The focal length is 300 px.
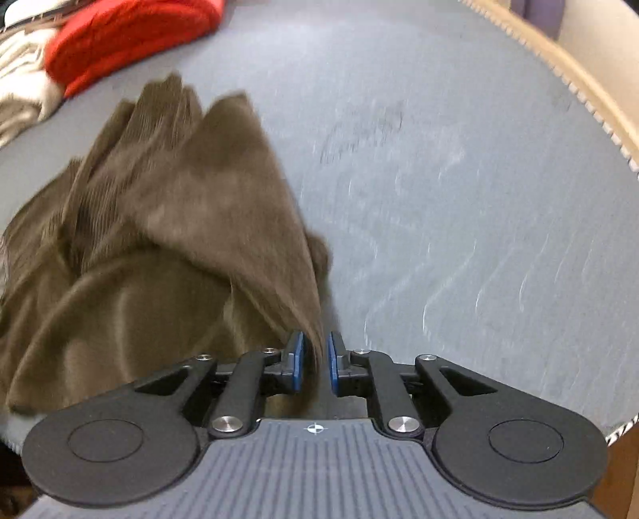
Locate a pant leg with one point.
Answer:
(224,208)

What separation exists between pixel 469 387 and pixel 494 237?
25.7 cm

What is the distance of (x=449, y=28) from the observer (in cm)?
52.9

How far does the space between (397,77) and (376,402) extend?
1.661ft

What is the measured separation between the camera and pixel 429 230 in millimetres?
290

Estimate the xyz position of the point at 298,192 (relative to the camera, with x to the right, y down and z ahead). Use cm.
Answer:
(-2.0, -8.0, 32.3)

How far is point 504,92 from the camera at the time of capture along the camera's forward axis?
395 mm

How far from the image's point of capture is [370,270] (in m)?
0.28

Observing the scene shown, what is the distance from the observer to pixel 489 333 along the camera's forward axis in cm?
23.9

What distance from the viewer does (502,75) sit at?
423mm

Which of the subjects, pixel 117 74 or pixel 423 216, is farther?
pixel 117 74

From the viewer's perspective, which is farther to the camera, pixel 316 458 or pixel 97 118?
pixel 97 118

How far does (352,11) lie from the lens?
1.938 feet

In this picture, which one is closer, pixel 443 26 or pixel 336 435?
pixel 336 435

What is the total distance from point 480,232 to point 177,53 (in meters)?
0.80

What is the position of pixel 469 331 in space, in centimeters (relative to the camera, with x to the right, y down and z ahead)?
(13.8, 6.0, 24.3)

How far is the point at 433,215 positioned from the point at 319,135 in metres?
0.18

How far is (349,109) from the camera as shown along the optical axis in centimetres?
38.3
